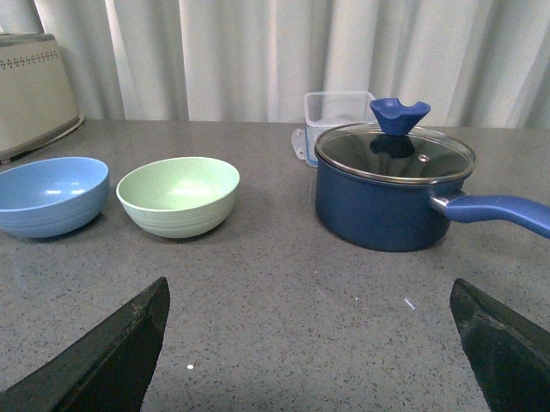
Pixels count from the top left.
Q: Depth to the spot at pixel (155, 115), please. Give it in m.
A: 0.785 metres.
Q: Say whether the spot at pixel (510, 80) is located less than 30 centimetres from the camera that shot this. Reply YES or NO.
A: NO
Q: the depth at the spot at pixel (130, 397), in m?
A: The camera is 0.079 metres from the spot at pixel (130, 397).
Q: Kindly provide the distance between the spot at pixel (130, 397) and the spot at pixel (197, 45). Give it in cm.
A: It comes to 73.2 centimetres.
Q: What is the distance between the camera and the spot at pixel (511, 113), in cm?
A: Roughly 72.9 centimetres.
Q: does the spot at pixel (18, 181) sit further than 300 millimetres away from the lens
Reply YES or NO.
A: YES
